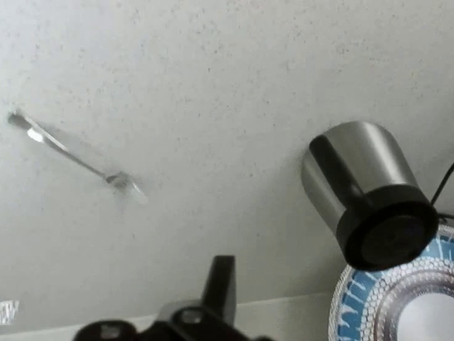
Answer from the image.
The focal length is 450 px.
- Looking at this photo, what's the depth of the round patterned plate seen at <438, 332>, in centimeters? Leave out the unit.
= 82.0
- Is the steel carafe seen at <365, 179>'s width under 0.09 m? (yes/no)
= no
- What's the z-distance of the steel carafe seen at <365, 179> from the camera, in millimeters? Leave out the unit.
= 577
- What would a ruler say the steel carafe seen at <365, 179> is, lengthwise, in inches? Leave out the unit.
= 8.5
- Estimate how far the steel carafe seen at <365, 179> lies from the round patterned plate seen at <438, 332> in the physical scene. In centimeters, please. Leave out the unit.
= 39.8
